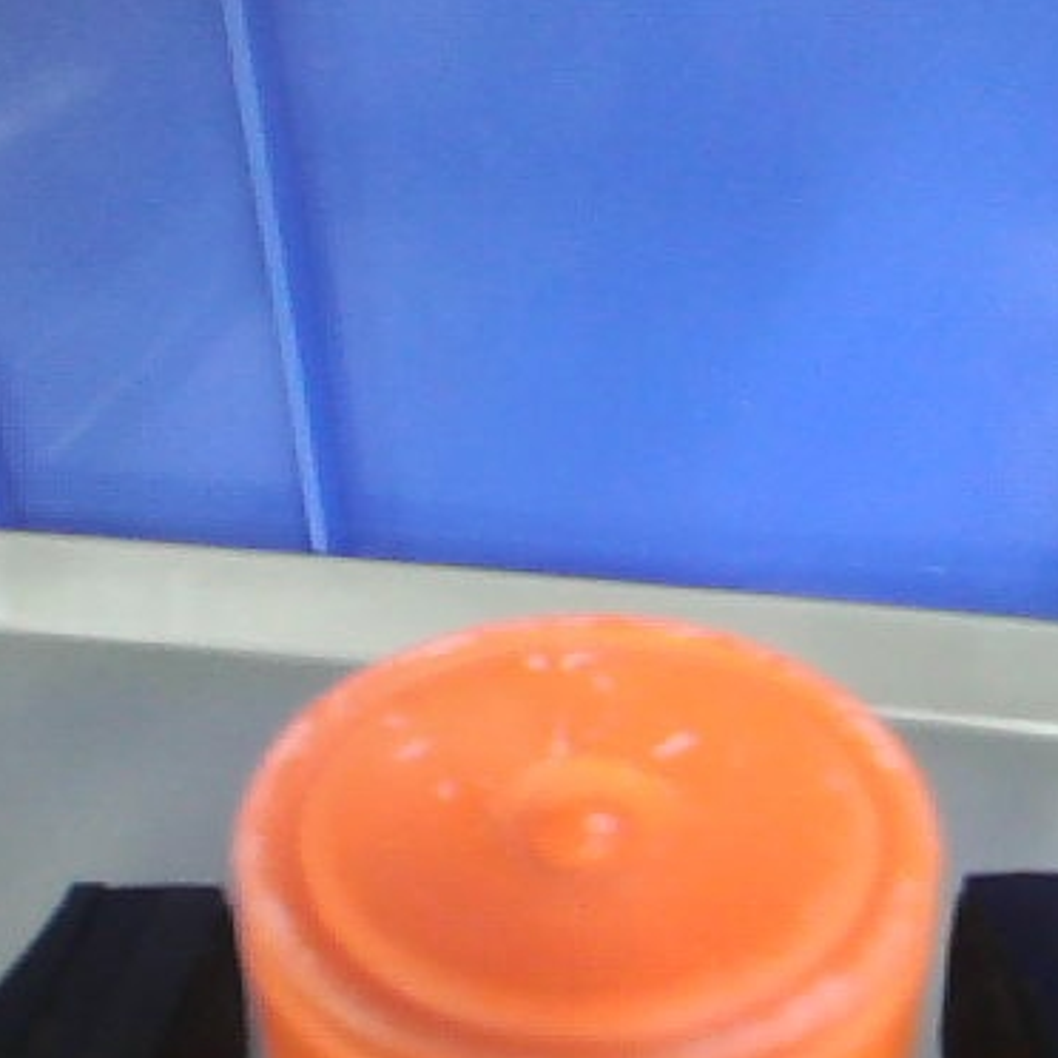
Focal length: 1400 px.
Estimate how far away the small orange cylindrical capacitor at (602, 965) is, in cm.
8.8
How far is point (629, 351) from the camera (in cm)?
23.7
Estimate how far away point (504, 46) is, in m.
0.215
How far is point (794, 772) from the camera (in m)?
0.096
